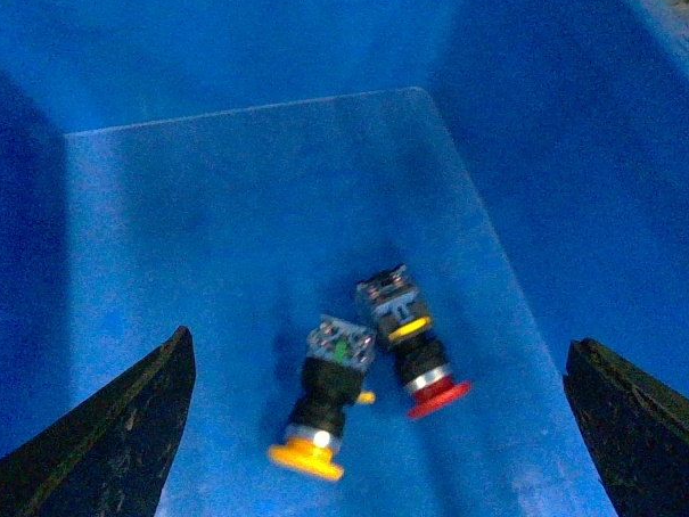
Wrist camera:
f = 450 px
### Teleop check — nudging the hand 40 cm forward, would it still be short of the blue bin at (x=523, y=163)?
no

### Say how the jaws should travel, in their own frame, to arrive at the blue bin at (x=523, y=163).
It's 4.2 in to the right, 1.1 in down and 7.9 in forward.

